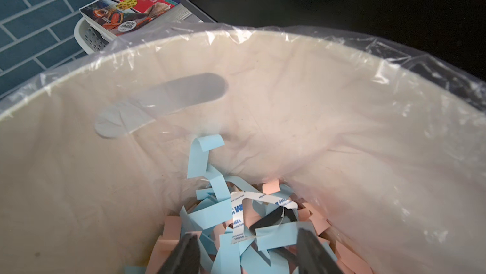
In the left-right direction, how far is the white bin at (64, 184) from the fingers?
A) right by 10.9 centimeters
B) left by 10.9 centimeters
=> B
